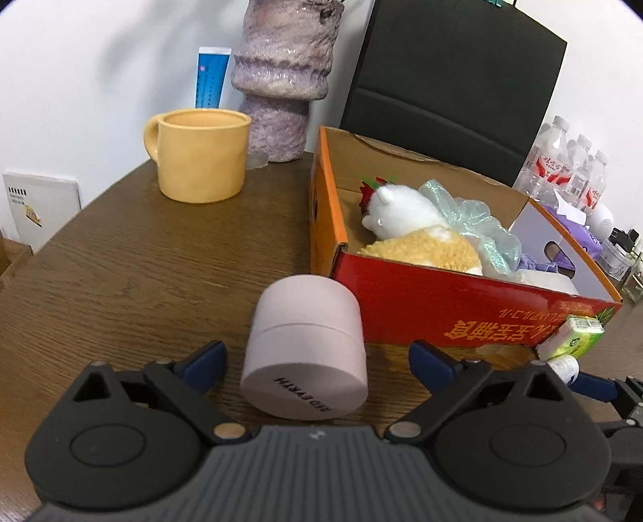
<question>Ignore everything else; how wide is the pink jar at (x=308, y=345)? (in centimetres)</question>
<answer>It measures about 4.8 cm.</answer>
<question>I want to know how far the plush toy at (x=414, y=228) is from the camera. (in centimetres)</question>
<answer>I'd estimate 21.2 cm.</answer>
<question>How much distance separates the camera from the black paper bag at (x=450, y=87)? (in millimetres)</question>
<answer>Around 287 mm.</answer>
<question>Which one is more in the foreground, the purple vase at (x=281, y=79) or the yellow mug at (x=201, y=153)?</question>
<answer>The yellow mug is closer.</answer>
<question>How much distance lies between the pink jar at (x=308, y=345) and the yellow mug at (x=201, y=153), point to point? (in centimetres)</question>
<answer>Looks like 20.9 cm.</answer>
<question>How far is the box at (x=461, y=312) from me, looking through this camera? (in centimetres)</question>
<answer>About 16.6 cm.</answer>
